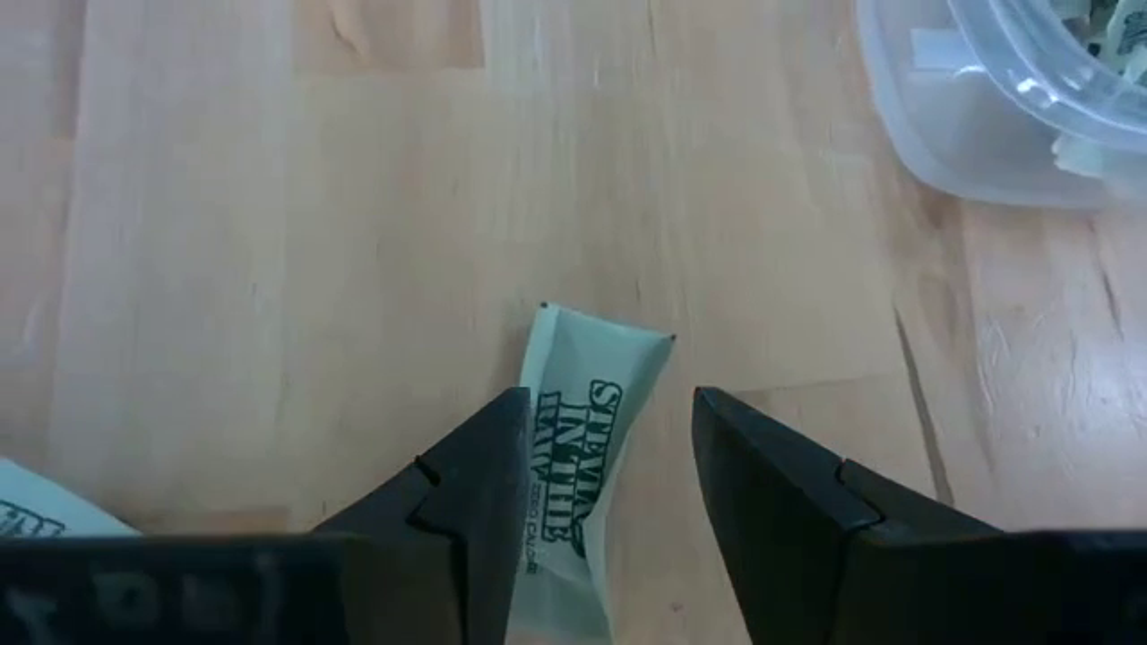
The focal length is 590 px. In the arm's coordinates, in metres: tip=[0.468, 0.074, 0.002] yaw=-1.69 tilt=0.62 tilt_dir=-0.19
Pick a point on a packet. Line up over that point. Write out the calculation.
Packet: at (595, 359)
Spot straight below the gripper: (624, 422)
Offset right in the image ≈ -0.006 m
Offset up in the image ≈ 0.012 m
Image right, in the arm's axes = (cos(yaw), sin(yaw)) = (cos(-1.69), sin(-1.69)) = (-0.119, -0.993)
Image up, in the arm's axes = (-sin(yaw), cos(yaw)) = (0.993, -0.119)
Move = offset right × image right + offset up × image up = -0.006 × (-0.119, -0.993) + 0.012 × (0.993, -0.119) = (0.013, 0.005) m
Target = tip + move = (0.468, 0.074) + (0.013, 0.005) = (0.481, 0.079) m
Length of the move = √(0.013² + 0.005²) = 0.014 m
Lined up before moving (within 0.02 m)? 0.014 < 0.02, so yes
